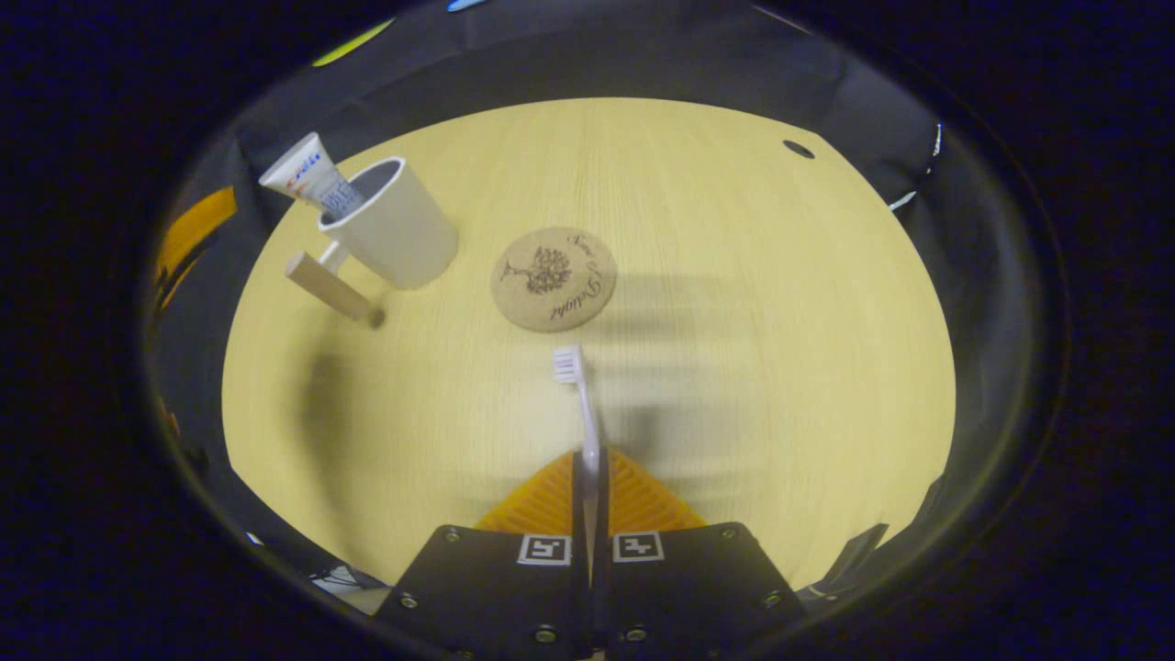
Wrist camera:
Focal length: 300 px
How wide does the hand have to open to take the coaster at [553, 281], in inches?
3.5 in
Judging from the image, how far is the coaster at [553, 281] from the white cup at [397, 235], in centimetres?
11.5 cm
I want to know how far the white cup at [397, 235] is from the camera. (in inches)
6.0 in
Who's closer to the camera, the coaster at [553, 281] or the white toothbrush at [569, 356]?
The white toothbrush
